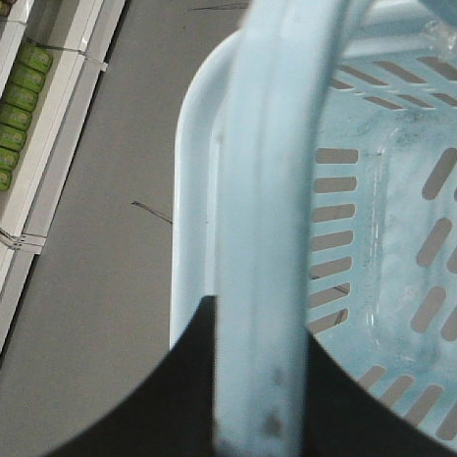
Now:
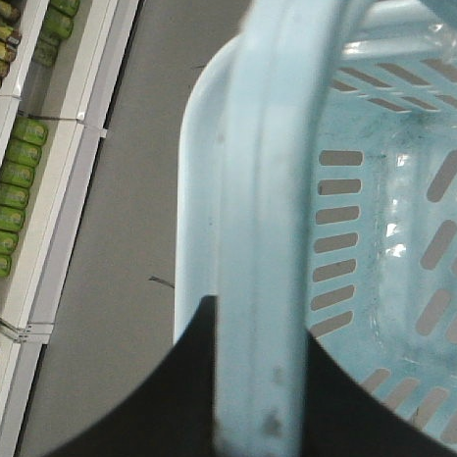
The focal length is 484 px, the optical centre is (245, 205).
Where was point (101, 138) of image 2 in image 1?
[101, 71]
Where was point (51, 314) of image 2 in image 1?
[44, 228]
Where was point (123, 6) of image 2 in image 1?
out of view
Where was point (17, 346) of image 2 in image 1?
[11, 252]
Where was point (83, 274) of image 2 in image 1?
[75, 195]
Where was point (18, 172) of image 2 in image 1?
[22, 95]
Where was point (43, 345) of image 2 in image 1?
[35, 255]
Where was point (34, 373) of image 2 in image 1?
[26, 279]
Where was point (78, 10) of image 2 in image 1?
out of view
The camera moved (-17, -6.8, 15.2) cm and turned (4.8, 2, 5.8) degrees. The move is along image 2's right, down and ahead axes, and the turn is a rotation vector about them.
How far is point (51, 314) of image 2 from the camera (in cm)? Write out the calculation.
Same point in image 1: (44, 228)
Lens distortion: small
Without the rotation = (44, 228) rotated by (-4.8, -2, -5.8) degrees = (27, 291)
Shift in x = 27 - 51 = -24 px
Pixels from centre = 27 - 245 = -218 px
Depth = (focal length * move right - pixels from centre * move ahead) / shift = (484 * (-17) - (-218) * 15.2) / (-24) = (-8228 - (-3313.6)) / (-24) = -4914.4 / (-24) = 204.8 cm
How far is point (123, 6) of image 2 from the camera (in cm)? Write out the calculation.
Same point in image 1: out of view, so can't triangulate
Depth ≈ 212.3 cm
